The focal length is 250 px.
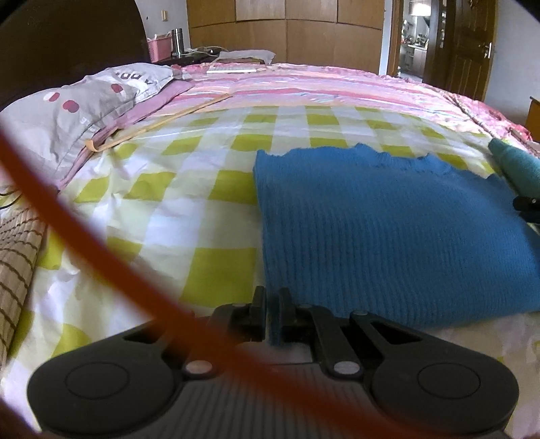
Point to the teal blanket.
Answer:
(516, 165)

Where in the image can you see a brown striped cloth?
(17,257)

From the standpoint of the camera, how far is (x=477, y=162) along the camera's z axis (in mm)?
333

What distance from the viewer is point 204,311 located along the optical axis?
0.573 ft

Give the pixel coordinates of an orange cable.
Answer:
[84,236]

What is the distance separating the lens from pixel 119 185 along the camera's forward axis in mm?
280

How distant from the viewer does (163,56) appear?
108.2 cm

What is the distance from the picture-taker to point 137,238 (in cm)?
22.2

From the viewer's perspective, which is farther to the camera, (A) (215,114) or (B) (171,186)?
(A) (215,114)

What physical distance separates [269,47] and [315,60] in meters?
0.41

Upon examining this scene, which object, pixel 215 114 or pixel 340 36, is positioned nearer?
pixel 215 114

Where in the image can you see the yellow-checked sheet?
(209, 209)

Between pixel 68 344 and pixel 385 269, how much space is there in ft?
0.85

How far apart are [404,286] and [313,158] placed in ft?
0.57

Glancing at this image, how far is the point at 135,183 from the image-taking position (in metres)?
0.28

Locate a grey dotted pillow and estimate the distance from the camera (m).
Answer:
[84,108], 0.350 m

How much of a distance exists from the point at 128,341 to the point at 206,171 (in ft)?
0.83

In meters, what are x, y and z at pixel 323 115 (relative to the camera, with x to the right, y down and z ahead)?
(0.097, -0.223, 0.431)

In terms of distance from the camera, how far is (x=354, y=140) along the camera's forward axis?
13.99 inches

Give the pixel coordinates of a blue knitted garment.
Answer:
(388, 230)

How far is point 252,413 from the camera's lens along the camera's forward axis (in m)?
0.04

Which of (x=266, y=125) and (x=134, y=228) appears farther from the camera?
(x=266, y=125)

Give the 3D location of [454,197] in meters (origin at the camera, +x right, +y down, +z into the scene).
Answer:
(0.200, -0.041, 0.222)
